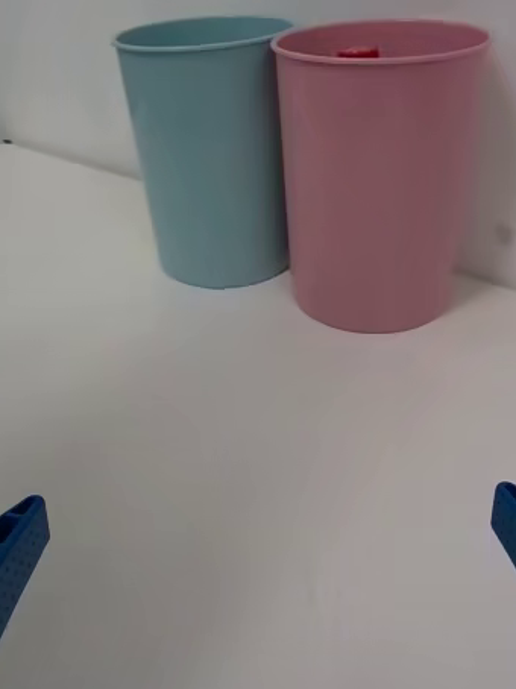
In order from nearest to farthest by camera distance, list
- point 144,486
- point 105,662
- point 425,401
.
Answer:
1. point 105,662
2. point 144,486
3. point 425,401

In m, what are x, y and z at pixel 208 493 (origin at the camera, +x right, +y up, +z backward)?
(-0.032, -0.096, -0.385)

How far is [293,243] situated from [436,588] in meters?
0.305

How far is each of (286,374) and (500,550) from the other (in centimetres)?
20.5

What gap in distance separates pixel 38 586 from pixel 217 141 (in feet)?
1.175

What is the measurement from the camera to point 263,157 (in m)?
0.522

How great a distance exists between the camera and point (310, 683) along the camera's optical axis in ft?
0.941

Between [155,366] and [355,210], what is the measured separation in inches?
8.03

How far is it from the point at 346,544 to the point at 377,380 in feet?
0.495

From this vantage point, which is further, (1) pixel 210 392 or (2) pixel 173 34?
(2) pixel 173 34

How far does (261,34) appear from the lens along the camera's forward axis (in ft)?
1.840

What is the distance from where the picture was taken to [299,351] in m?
0.499

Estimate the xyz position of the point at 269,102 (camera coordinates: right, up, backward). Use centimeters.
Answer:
(1.0, 20.3, -49.7)

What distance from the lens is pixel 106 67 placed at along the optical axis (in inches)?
30.50

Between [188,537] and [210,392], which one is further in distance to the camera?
[210,392]

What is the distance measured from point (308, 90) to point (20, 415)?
32.1 centimetres

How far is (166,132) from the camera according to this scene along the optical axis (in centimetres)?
50.0

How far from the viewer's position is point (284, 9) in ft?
1.869

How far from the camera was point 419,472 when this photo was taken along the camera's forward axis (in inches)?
15.23

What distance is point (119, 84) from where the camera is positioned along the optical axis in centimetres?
77.5

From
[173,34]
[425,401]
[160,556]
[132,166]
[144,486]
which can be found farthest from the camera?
[132,166]

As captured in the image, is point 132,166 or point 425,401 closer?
point 425,401

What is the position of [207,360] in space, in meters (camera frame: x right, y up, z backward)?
(-0.042, -0.013, -0.497)
